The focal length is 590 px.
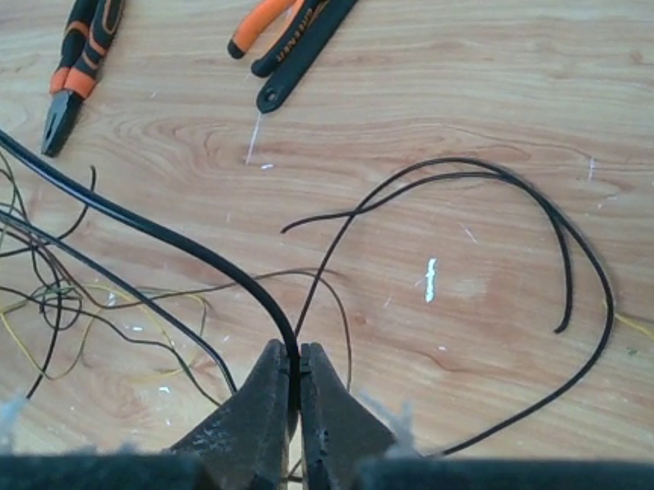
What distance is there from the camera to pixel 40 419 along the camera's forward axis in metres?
0.44

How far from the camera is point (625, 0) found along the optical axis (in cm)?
35.3

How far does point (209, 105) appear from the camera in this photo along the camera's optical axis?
0.49 meters

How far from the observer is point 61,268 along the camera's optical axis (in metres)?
0.49

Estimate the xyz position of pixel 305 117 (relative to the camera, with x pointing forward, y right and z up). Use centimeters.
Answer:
(43.2, -1.6, 9.2)

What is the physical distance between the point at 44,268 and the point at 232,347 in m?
0.23

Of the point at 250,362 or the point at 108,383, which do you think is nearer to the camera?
the point at 250,362

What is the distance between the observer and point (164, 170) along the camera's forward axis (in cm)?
48.0

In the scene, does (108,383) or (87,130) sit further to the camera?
(87,130)

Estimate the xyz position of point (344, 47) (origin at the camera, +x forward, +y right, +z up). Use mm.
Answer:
(440, 12, 144)

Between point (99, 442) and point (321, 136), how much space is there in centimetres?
26.7

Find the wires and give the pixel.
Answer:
[47, 244]

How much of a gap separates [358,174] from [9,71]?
501mm

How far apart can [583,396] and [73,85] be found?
51.3cm

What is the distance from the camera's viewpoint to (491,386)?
0.30 metres

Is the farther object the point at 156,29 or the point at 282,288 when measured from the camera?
the point at 156,29

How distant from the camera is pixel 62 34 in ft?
2.12

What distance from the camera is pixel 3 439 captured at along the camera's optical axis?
439mm
